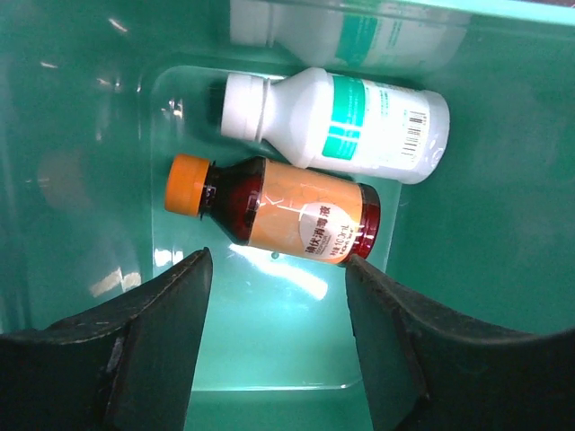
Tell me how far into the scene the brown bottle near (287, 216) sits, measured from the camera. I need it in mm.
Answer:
Maybe 168 mm.
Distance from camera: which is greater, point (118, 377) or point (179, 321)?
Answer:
That would be point (179, 321).
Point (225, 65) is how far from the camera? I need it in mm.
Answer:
It's roughly 176 mm from the lens.
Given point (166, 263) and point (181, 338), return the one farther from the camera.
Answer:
The farther one is point (166, 263).
